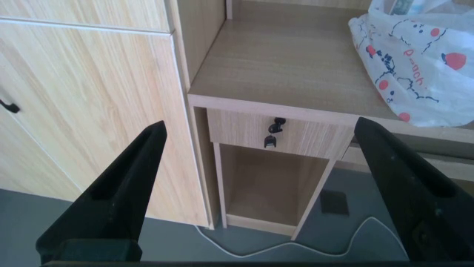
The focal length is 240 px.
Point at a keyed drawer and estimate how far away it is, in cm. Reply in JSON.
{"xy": [308, 138], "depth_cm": 49.7}
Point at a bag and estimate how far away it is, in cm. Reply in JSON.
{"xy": [415, 47], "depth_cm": 37.2}
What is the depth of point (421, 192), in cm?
8.0
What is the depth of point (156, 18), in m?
0.354
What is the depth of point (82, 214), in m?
0.075
